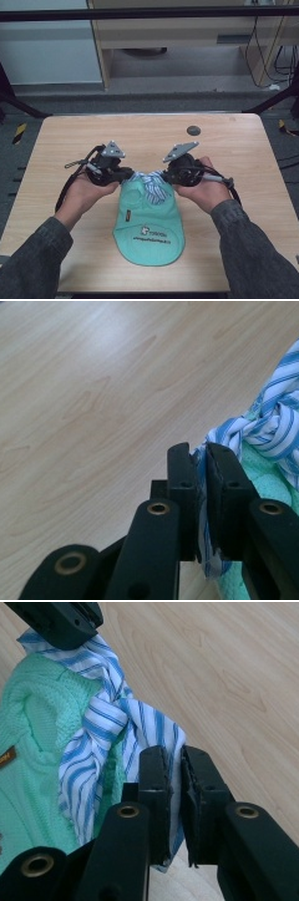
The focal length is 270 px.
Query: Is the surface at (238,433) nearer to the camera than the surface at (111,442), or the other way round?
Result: surface at (238,433)
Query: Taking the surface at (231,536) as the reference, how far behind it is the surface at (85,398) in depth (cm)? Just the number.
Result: 18.4
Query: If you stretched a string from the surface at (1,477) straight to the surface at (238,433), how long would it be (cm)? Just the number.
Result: 20.4
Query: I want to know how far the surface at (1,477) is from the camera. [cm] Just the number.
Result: 23.0
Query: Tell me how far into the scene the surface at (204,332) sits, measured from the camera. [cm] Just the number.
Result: 28.6
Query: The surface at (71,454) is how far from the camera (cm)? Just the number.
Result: 23.3
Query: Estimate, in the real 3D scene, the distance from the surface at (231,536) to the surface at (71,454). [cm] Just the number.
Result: 18.2
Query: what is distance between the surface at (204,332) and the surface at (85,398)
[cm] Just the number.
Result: 14.5
